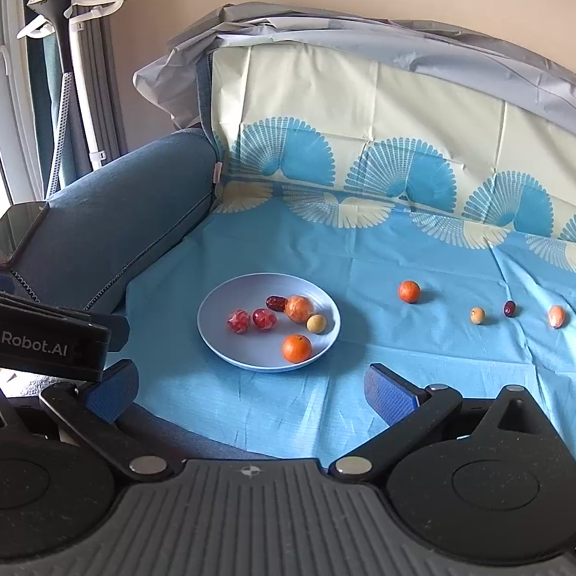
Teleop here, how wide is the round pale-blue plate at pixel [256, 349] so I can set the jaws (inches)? 7.7 in
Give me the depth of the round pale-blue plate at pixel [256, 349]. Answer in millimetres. 453 mm
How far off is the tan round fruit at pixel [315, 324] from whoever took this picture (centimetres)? 46.9 cm
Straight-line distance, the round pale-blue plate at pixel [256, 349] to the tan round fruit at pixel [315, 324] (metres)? 0.088 m
